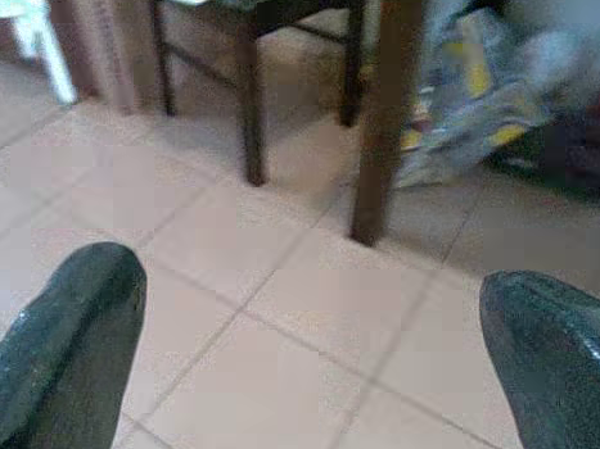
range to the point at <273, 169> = 124.5 cm
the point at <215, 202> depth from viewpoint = 116.3 cm
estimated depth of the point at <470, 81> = 104.6 cm
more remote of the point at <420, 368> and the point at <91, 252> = The point at <420, 368>
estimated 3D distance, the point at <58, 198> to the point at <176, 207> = 27.1 cm
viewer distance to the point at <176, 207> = 114.7 cm
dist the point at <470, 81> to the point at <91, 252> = 106.2 cm
